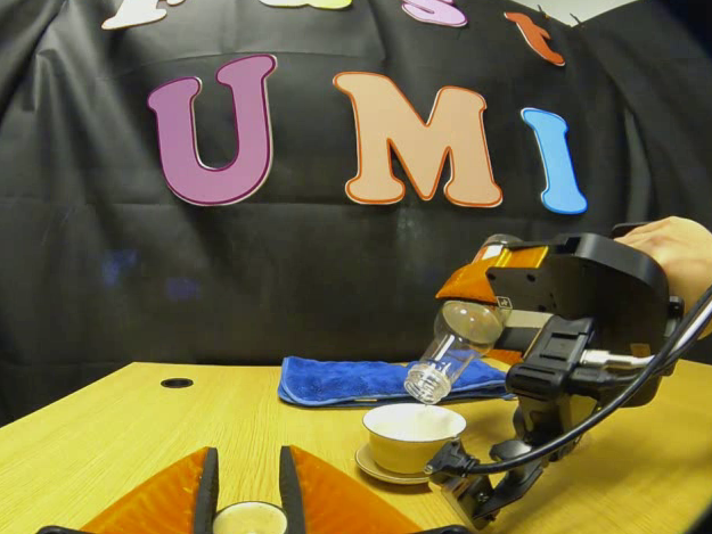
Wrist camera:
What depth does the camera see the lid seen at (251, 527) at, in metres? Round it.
~0.08 m
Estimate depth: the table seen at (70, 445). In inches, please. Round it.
~9 in
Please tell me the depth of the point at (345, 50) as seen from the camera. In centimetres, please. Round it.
~68 cm
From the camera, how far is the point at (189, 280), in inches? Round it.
~24 in
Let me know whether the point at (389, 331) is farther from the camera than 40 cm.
yep
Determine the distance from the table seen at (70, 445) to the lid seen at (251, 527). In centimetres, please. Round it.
~31 cm
